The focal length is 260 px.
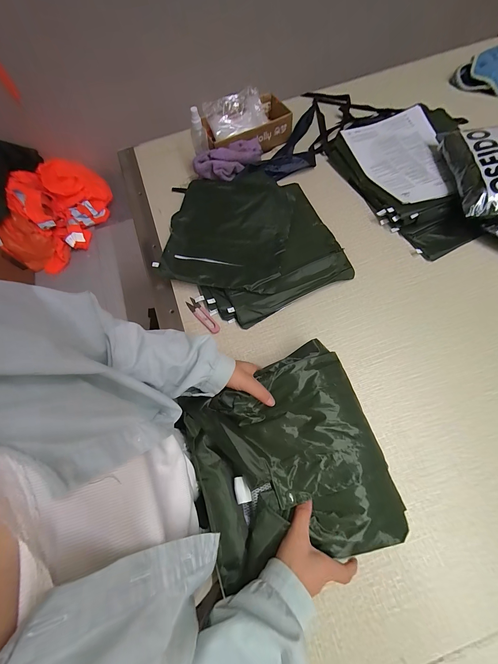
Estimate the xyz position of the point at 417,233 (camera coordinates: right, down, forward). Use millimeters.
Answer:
(375, -220, 582)

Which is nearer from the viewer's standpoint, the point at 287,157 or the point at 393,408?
the point at 393,408

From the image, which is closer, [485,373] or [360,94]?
[485,373]

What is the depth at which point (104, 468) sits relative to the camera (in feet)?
0.607

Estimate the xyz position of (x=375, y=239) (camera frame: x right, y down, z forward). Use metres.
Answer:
(0.293, -0.214, 0.602)

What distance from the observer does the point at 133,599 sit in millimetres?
158

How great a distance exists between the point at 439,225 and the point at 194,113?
0.607 metres

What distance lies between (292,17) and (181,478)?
3.898 feet

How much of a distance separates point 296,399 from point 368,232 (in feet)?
1.468

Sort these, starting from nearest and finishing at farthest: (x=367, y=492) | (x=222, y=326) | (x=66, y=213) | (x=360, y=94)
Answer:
(x=367, y=492) → (x=222, y=326) → (x=360, y=94) → (x=66, y=213)

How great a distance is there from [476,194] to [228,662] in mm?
809

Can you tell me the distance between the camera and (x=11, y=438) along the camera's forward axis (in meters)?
0.148

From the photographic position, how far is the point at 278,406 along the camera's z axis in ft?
1.324

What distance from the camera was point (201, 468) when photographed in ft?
1.159

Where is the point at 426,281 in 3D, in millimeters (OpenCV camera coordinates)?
(371, -105, 547)

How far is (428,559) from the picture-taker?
0.382 metres

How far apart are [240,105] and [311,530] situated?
0.973 m

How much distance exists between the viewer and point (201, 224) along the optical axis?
614 millimetres

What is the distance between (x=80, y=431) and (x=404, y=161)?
0.883 meters

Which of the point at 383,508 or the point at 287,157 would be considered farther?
the point at 287,157

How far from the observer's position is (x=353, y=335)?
51.1 centimetres

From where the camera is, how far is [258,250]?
1.921 feet

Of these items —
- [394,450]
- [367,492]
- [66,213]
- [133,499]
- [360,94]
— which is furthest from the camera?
[66,213]
